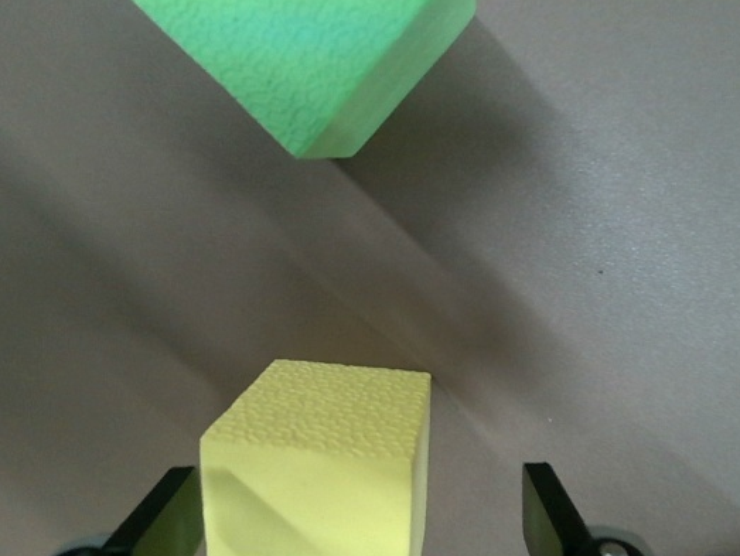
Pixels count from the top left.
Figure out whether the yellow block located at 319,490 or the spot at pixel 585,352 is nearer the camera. The yellow block located at 319,490.
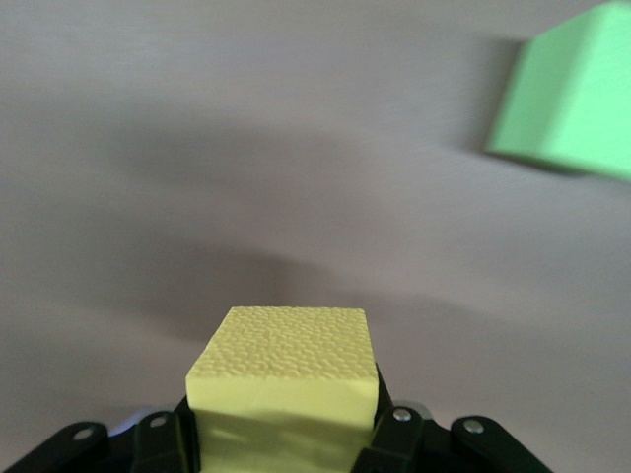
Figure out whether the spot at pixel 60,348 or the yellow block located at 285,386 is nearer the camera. The yellow block located at 285,386.
